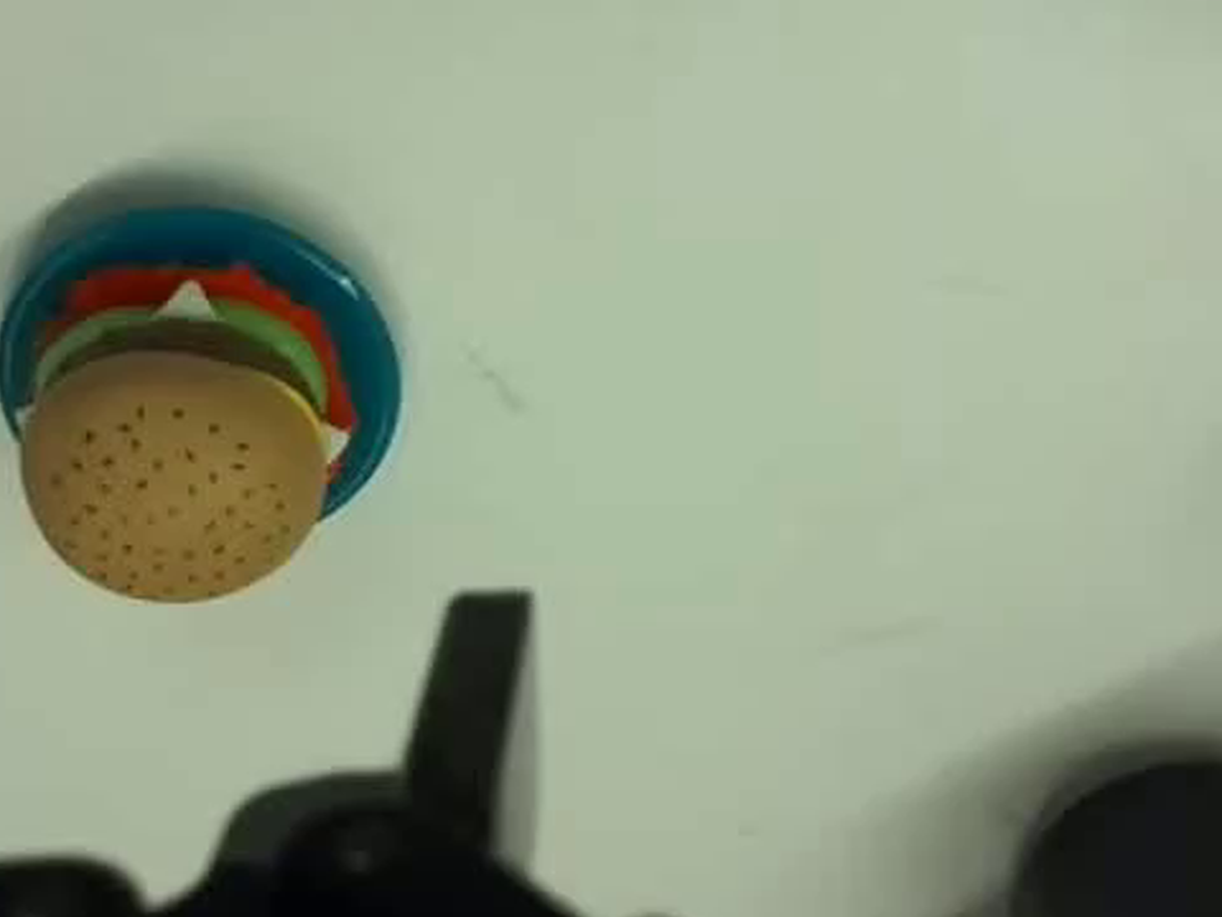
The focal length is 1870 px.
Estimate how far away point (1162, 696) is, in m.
0.55
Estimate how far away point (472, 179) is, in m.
0.46
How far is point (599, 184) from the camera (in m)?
0.47
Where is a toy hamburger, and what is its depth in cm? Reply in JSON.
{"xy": [199, 355], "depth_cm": 42.4}
